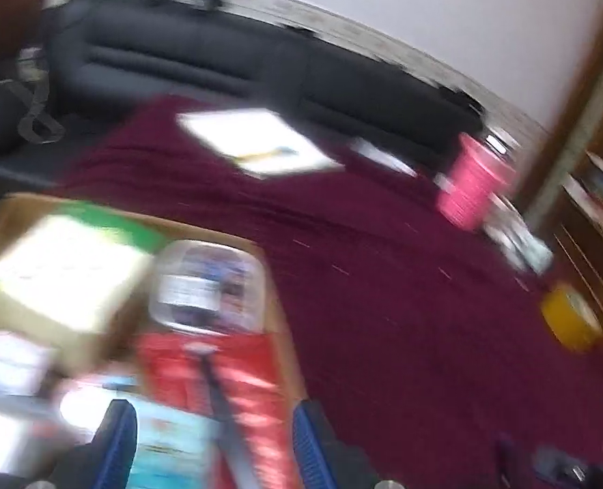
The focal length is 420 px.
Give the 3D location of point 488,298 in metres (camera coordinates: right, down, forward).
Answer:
(0.270, 0.067, 0.555)

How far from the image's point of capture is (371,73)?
5.047 feet

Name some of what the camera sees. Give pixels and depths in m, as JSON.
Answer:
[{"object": "cardboard box", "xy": [276, 320], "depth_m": 0.296}]

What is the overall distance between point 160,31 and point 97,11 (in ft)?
0.844

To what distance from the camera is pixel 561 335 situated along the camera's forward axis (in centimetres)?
57.1

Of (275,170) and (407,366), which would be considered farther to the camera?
(275,170)

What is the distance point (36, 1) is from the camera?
1.214 meters

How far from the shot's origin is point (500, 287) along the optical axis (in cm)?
60.4

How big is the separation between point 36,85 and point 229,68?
68.7 centimetres

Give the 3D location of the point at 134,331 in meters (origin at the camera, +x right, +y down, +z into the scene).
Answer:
(-0.104, 0.054, 0.244)

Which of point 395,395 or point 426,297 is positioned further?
point 426,297

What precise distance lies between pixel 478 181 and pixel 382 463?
0.530m

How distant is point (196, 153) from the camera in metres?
0.536

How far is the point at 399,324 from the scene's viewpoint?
419mm

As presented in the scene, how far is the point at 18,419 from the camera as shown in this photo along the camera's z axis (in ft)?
0.440

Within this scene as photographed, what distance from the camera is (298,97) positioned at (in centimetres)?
148.9

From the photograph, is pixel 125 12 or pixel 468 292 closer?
pixel 468 292

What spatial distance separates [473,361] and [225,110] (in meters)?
0.540
